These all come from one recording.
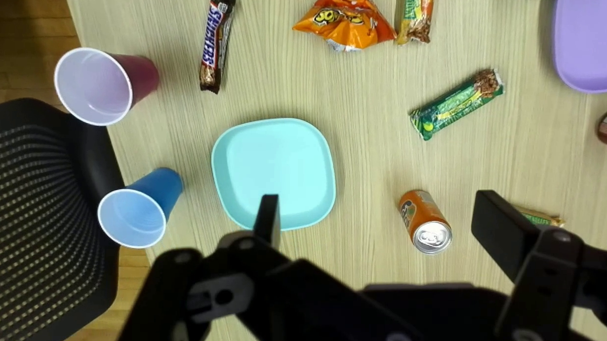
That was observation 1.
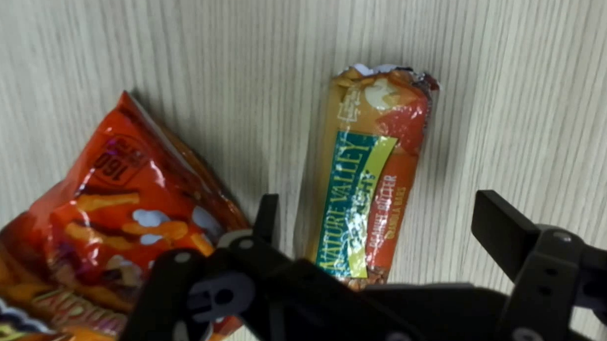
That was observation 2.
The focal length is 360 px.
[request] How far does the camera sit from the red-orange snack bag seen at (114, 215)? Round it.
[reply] 0.13 m.
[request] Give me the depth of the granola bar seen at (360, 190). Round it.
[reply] 0.15 m.
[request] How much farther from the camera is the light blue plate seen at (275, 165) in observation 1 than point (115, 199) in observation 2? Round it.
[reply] 0.45 m.
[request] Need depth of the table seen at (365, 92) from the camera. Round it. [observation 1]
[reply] 0.53 m.
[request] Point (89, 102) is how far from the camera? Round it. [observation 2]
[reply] 0.15 m.
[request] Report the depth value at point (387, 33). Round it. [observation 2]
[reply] 0.16 m.
